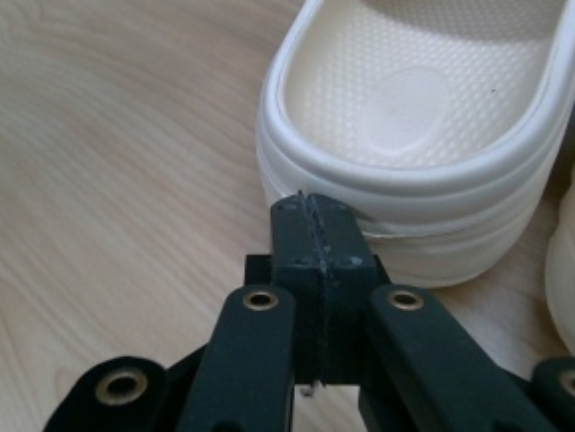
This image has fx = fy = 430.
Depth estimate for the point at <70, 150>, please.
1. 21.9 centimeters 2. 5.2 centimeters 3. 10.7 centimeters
1.
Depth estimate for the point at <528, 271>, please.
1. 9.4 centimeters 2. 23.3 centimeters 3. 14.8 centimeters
3.
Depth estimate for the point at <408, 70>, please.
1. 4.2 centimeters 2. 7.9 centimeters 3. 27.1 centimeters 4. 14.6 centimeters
4.
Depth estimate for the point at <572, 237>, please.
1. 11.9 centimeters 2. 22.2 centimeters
1.
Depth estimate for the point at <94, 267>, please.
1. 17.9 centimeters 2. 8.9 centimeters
1.
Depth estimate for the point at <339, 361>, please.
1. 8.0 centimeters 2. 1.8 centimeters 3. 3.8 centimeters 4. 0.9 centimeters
1.
